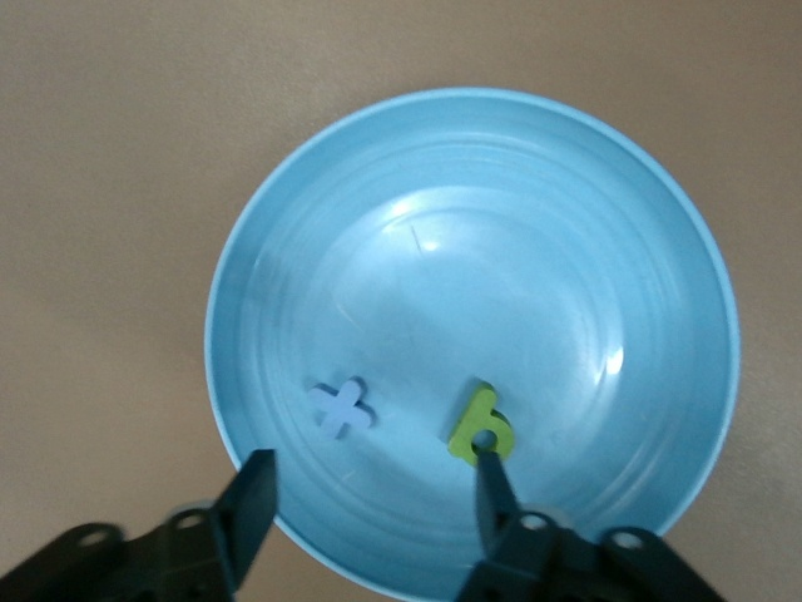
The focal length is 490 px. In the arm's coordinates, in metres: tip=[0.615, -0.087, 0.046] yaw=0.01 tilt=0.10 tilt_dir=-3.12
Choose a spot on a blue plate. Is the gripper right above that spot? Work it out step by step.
Blue plate: pixel (464, 237)
Going straight down, the gripper lands at: (391, 441)
Offset right in the image ~ 0.032 m
Offset up in the image ~ 0.086 m
Image right, in the arm's axes = (cos(yaw), sin(yaw)) = (cos(0.01), sin(0.01)) = (1.000, 0.010)
Image up, in the arm's axes = (-sin(yaw), cos(yaw)) = (-0.010, 1.000)
Move = offset right * image right + offset up * image up = 0.032 * (1.000, 0.010) + 0.086 * (-0.010, 1.000) = (0.031, 0.086) m
Goal = tip + move = (0.615, -0.087) + (0.031, 0.086) = (0.646, -0.001) m
Distance to move = sqrt(0.031**2 + 0.086**2) = 0.091 m
Lined up (within 0.02 m)? 0.091 >= 0.02, so no
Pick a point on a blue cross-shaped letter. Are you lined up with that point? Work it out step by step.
Blue cross-shaped letter: pixel (341, 408)
Going straight down, the gripper lands at: (391, 441)
Offset right in the image ~ -0.022 m
Offset up in the image ~ 0.014 m
Image right, in the arm's axes = (cos(yaw), sin(yaw)) = (cos(0.01), sin(0.01)) = (1.000, 0.010)
Image up, in the arm's axes = (-sin(yaw), cos(yaw)) = (-0.010, 1.000)
Move = offset right * image right + offset up * image up = -0.022 * (1.000, 0.010) + 0.014 * (-0.010, 1.000) = (-0.022, 0.014) m
Goal = tip + move = (0.615, -0.087) + (-0.022, 0.014) = (0.593, -0.073) m
Distance to move = sqrt((-0.022)**2 + 0.014**2) = 0.026 m
Lined up (within 0.02 m)? 0.026 >= 0.02, so no
